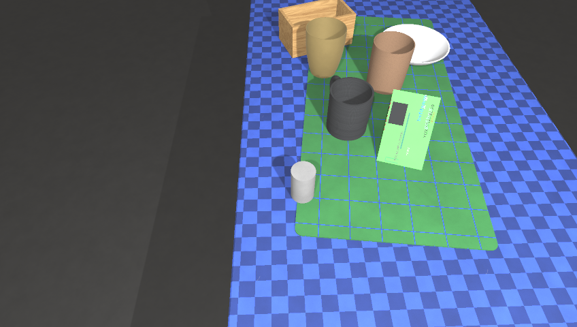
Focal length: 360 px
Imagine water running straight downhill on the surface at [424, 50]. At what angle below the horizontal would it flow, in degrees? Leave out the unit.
1

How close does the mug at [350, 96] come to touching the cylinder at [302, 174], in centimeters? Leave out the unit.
11

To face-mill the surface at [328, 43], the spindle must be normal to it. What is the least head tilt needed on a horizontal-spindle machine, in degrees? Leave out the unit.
1

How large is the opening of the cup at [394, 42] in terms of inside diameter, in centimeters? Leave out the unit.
7

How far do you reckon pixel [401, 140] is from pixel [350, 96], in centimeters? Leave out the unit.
12

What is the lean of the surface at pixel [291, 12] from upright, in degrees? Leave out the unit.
0

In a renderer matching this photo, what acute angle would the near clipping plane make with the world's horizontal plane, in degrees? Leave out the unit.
39

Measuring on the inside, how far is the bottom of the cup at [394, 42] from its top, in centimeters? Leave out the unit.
9

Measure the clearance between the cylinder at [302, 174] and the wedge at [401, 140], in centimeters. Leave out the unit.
12

